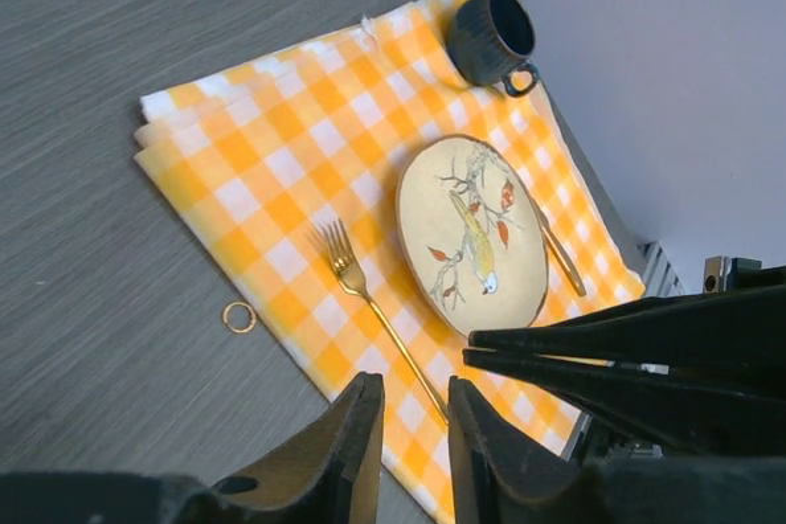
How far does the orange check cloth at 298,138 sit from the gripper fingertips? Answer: The separation between the fingertips and the orange check cloth at 298,138 measures 30.8 cm.
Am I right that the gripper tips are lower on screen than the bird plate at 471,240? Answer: Yes.
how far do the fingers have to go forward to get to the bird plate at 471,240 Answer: The fingertips would draw even with the bird plate at 471,240 after a forward move of 29.4 cm.
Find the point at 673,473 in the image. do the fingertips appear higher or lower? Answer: In the image, the fingertips appear higher than the point at 673,473.
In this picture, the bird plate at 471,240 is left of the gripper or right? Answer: To center on the bird plate at 471,240, the arm must translate right.
